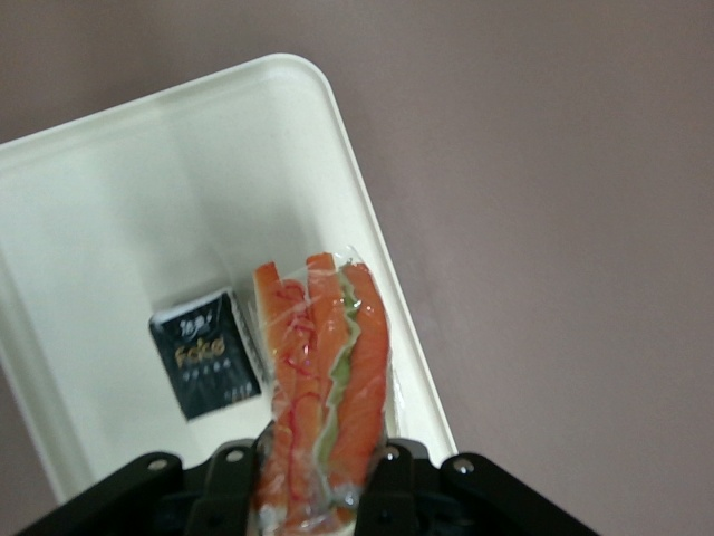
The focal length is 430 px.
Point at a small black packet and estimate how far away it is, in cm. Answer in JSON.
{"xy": [196, 335], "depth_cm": 27.4}
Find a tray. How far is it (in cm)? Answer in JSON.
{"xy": [142, 206], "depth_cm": 29.5}
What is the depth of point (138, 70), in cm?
29.3
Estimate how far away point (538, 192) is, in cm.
31.3
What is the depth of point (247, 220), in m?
0.300
